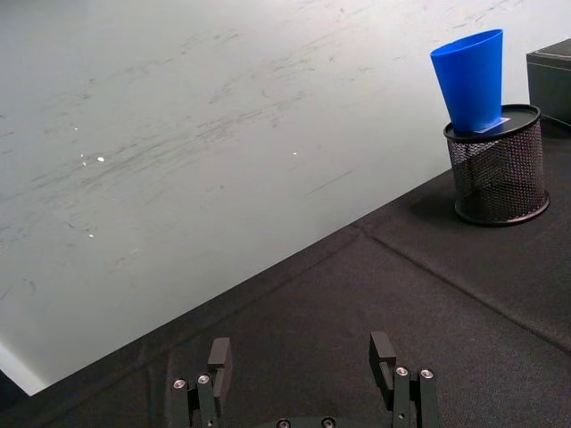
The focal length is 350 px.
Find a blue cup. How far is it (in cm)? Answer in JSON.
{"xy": [467, 64], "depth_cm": 31.7}
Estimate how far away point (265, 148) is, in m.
0.68
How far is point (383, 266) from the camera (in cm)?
36.9
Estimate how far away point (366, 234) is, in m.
0.43
